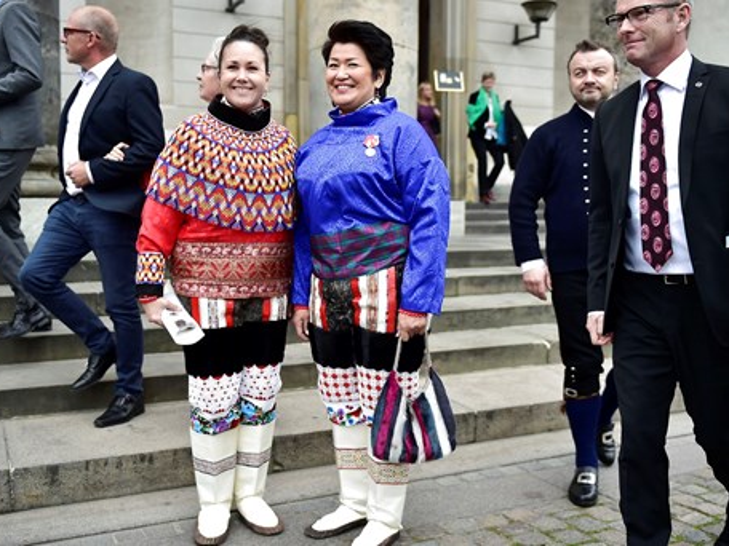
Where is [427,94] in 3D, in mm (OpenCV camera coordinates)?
(933, -2633, 12197)

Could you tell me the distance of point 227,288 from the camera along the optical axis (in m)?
3.28

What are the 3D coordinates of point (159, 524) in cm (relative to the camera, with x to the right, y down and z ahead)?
(-90, 110, 362)

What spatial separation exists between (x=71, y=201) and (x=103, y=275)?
0.42 m

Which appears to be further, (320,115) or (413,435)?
(320,115)

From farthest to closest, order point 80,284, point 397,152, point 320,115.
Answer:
point 320,115 > point 80,284 > point 397,152

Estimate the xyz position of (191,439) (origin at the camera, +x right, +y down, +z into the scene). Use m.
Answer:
(-0.80, 0.77, 3.81)

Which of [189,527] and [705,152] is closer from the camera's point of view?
[705,152]

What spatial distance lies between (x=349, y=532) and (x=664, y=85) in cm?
219

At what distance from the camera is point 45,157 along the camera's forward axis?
7174 millimetres

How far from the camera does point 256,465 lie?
11.7 feet

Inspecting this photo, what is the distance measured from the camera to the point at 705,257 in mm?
2656

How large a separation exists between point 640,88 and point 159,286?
1.91 m

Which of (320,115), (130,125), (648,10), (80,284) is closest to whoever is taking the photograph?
(648,10)

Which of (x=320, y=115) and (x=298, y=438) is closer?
(x=298, y=438)

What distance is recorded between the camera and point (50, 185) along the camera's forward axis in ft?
23.4

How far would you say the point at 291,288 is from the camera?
3.47 meters

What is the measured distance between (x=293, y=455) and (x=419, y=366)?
132 centimetres

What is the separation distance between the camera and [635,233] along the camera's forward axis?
9.38 ft

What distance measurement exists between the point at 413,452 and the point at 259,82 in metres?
1.57

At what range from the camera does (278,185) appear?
10.8ft

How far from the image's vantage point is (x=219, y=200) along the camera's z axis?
3175 millimetres

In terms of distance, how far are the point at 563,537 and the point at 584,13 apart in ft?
46.5
